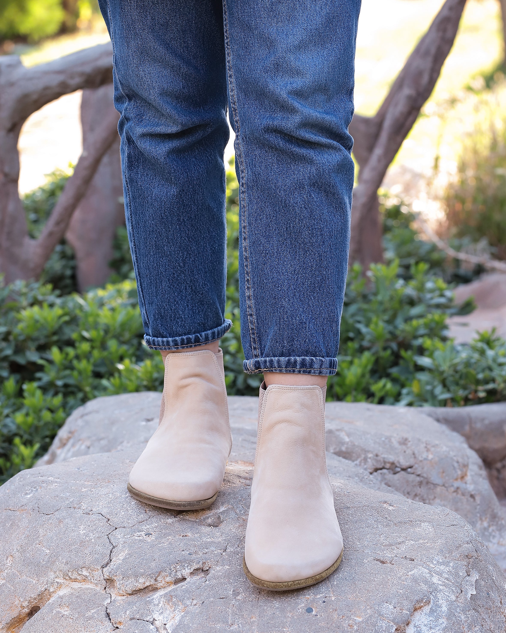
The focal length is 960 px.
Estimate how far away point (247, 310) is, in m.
1.05
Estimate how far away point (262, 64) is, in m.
1.02
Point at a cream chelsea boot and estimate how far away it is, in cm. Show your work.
Position in the image: (292, 494)
Edge pixels: (290, 587), (292, 388)
Apparent size = sqrt((292 - 290)^2 + (587 - 388)^2) = 199 px
Physical size ≈ 21.5 cm
Depth = focal length * physical size / apparent size = 960 * 21.5 / 199 = 103.7 cm
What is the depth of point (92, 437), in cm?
146.7
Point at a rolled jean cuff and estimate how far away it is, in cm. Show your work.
Position in the image: (292, 365)
Edge pixels: (243, 365), (336, 366)
Apparent size = sqrt((336 - 243)^2 + (366 - 365)^2) = 93 px
Physical size ≈ 10.1 cm
Depth = focal length * physical size / apparent size = 960 * 10.1 / 93 = 104.3 cm
